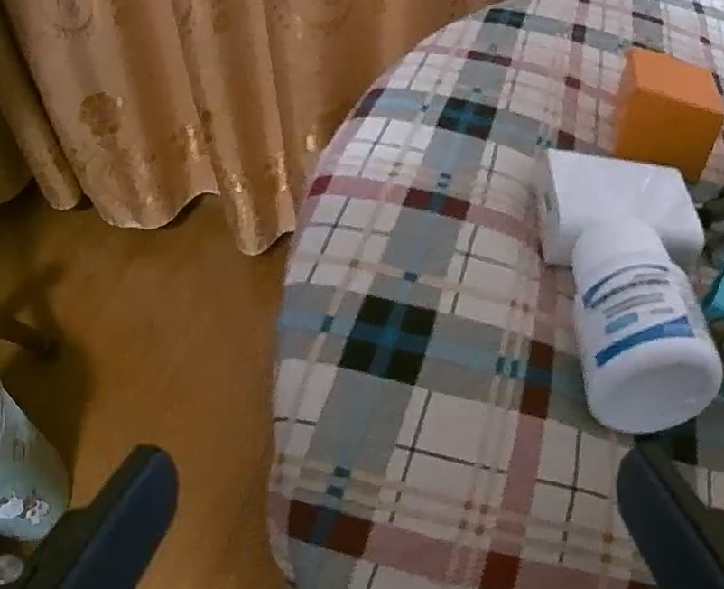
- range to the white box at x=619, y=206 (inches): 6.3
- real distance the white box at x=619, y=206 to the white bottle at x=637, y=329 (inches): 2.3
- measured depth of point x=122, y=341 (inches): 34.3
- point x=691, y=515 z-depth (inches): 3.0
